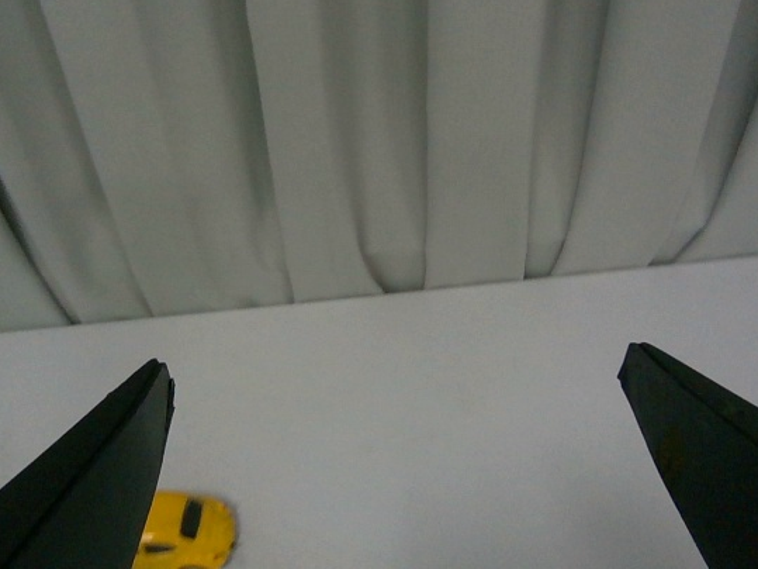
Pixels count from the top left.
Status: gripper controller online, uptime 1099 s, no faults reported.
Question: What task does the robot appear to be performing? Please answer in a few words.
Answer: Possibly approaching an object to grasp.

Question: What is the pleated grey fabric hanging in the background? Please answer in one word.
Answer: Curtain

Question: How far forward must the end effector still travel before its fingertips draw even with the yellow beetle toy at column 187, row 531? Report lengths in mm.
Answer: 126 mm

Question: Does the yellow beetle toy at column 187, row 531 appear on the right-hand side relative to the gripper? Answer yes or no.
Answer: no

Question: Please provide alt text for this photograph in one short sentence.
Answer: Two dark gripper fingers extend over a pale surface with a yellow toy car and a grey curtain behind.

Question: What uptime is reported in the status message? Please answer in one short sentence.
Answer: The reported uptime is 1099 s.

